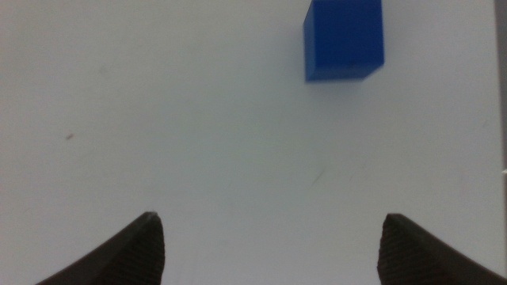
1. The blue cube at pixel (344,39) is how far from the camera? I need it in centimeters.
25.9 centimetres
